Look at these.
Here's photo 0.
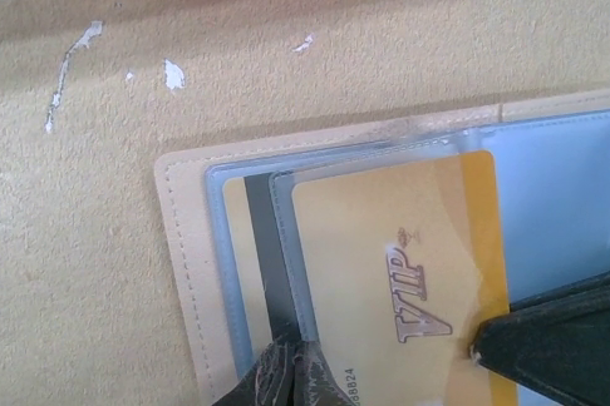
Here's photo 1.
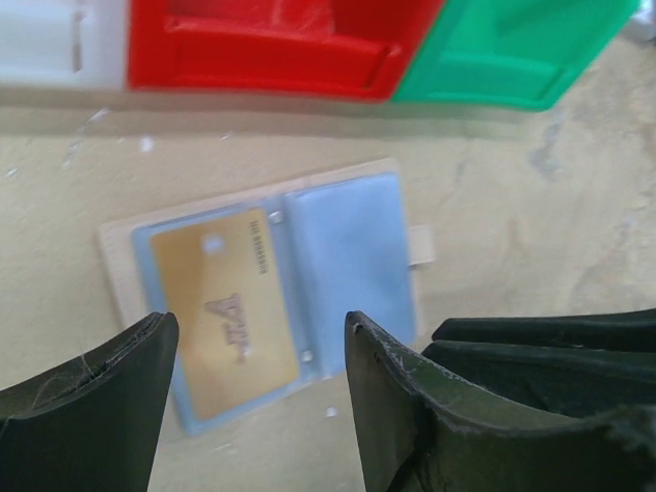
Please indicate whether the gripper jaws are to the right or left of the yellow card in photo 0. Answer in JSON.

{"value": "left"}

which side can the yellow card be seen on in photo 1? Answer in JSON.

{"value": "left"}

